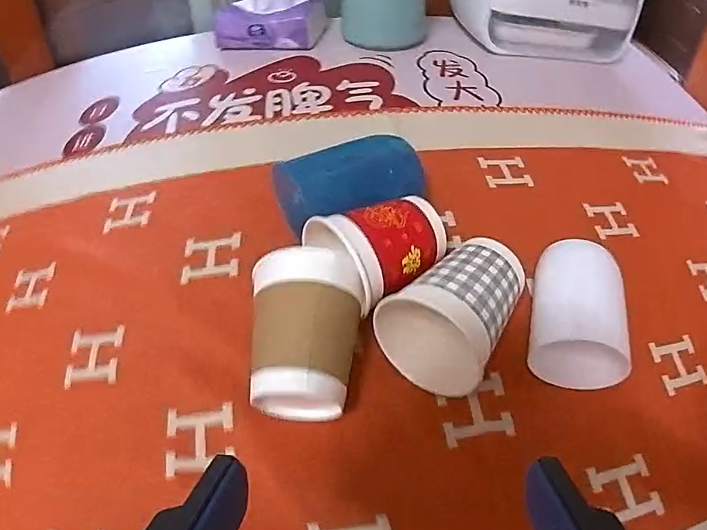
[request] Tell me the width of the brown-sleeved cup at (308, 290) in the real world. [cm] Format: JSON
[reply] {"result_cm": 6.0}
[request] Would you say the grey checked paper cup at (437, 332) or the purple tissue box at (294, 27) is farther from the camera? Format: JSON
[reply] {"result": "purple tissue box"}
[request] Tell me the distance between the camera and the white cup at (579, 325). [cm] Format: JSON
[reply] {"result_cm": 27.0}
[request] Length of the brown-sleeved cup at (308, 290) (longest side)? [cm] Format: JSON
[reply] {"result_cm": 10.3}
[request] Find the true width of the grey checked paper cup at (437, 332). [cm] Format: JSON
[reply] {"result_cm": 6.3}
